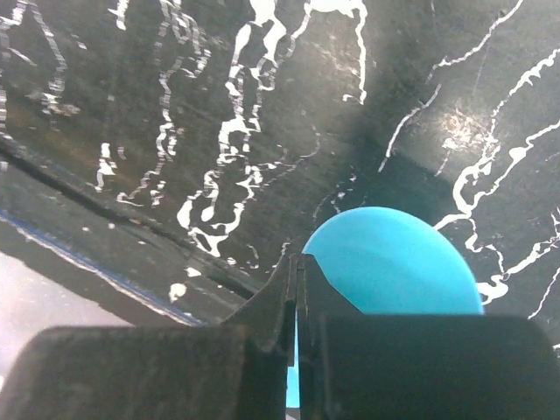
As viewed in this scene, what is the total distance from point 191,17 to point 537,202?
0.656 ft

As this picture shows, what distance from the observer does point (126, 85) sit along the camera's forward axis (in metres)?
0.228

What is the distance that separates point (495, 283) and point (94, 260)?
317 millimetres

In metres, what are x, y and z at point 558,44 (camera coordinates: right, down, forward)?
(0.114, -0.068, 0.148)

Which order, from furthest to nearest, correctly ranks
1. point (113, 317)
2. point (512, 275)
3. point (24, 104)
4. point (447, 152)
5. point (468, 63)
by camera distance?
point (113, 317), point (24, 104), point (512, 275), point (447, 152), point (468, 63)

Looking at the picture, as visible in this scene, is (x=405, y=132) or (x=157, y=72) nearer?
(x=405, y=132)

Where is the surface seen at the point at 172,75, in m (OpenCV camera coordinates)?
(-0.059, -0.075, 0.215)

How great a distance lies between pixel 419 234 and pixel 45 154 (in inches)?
10.52

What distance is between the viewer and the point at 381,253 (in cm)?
17.4

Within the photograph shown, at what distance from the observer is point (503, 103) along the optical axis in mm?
167

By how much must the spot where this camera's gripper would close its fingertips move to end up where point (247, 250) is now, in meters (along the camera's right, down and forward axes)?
(-0.025, 0.010, 0.125)

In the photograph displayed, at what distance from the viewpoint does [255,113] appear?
211mm

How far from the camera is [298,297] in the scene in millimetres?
97

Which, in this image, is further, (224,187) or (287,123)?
(224,187)

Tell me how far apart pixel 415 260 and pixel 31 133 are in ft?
0.889

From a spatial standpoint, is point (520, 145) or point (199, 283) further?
point (199, 283)

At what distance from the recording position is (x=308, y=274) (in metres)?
0.113

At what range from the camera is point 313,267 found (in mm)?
122

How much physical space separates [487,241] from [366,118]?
9.9cm

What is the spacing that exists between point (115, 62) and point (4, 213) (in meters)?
0.209

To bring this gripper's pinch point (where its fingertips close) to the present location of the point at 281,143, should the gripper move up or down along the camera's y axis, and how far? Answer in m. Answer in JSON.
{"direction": "up", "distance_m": 0.057}

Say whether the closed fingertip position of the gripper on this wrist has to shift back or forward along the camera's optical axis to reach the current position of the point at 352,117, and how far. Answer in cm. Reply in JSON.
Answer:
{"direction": "forward", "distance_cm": 4.5}

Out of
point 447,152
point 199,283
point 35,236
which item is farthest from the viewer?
point 35,236

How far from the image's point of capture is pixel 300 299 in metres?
0.096

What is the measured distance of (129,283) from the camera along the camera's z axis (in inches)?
13.62

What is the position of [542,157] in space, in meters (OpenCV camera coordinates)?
(0.126, -0.025, 0.174)

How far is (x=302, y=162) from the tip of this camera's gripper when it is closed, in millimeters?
84
